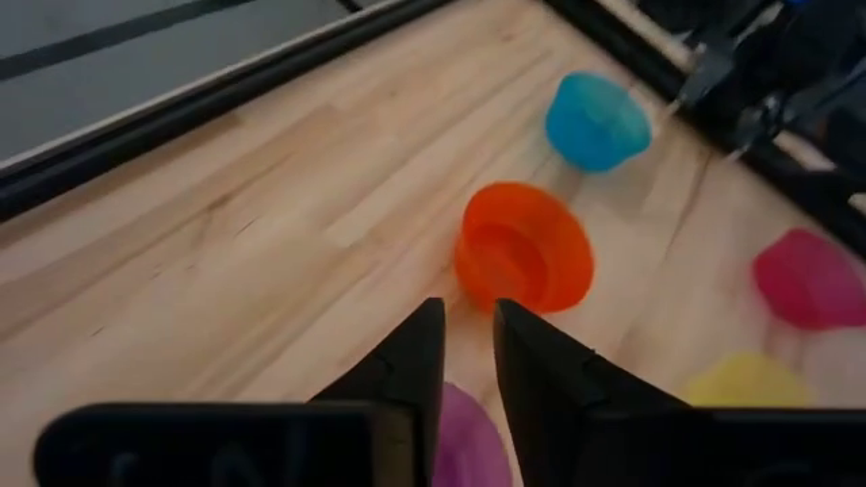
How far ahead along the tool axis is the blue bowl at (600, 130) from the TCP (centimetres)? 38.7 centimetres
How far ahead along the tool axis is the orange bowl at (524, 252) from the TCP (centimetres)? 27.5 centimetres
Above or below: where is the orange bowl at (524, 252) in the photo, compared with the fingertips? above
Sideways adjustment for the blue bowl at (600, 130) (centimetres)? 16.4 centimetres to the right
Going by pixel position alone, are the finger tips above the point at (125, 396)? yes
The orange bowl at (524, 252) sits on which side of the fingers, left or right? right
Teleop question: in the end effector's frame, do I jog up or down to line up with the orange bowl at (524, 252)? down
